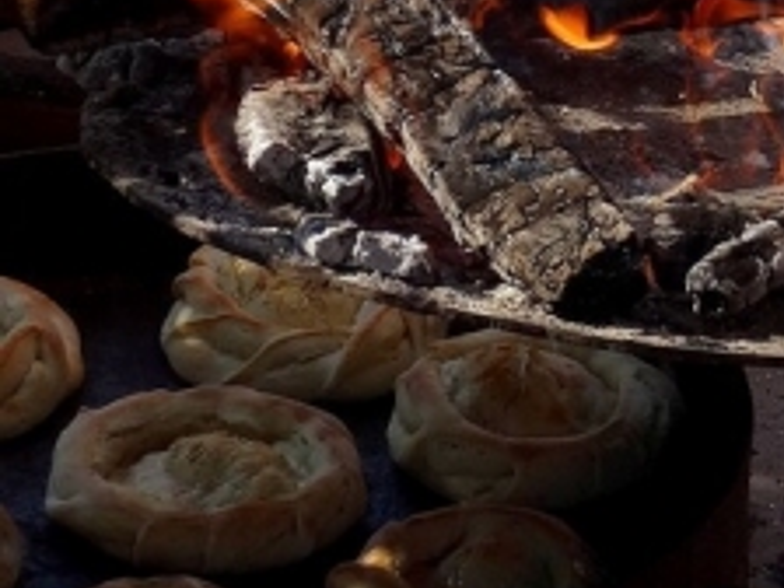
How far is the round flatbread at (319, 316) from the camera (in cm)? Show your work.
Endpoints: (178, 275), (438, 337)
Physical size ≈ 35.3 cm
Apparent size = √((438 − 178)² + (337 − 275)²) = 267 px
Focal length ≈ 2410 px
Depth = focal length × physical size ÷ apparent size = 2410 × 35.3 ÷ 267 = 318.6 cm
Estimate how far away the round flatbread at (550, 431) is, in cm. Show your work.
Endpoints: (393, 394), (667, 440)
Physical size ≈ 34.8 cm
Apparent size = √((667 − 393)² + (440 − 394)²) = 278 px
Depth = focal length × physical size ÷ apparent size = 2410 × 34.8 ÷ 278 = 301.7 cm
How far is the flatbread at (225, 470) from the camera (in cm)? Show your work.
Endpoints: (47, 480), (365, 480)
Physical size ≈ 38.4 cm
Apparent size = 365 − 47 = 318 px
Depth = focal length × physical size ÷ apparent size = 2410 × 38.4 ÷ 318 = 291.0 cm
